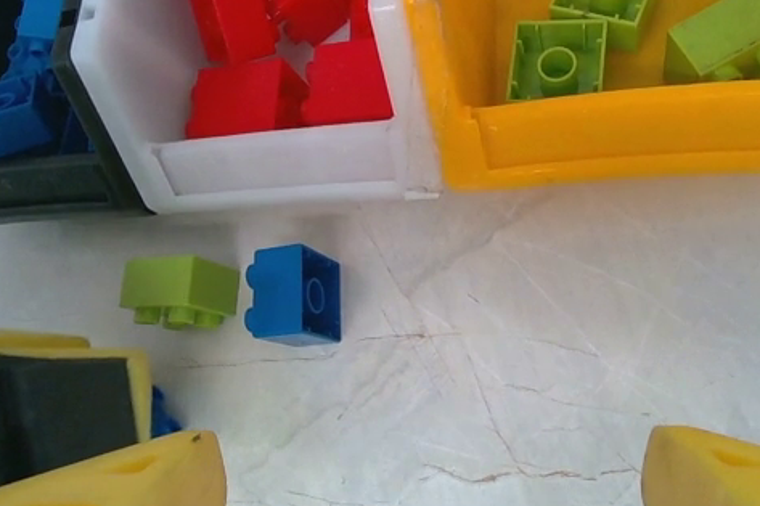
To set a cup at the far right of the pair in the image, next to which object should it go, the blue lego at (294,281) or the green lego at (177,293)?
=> the blue lego
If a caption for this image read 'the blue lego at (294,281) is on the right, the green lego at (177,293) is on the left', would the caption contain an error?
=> no
